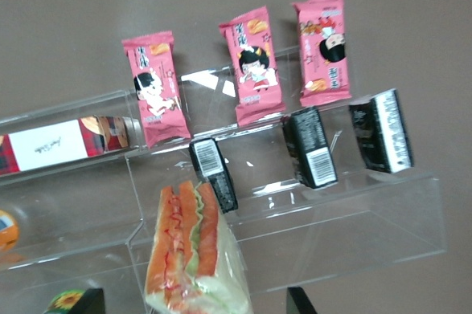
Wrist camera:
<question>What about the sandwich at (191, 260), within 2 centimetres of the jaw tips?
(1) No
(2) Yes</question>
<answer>1</answer>
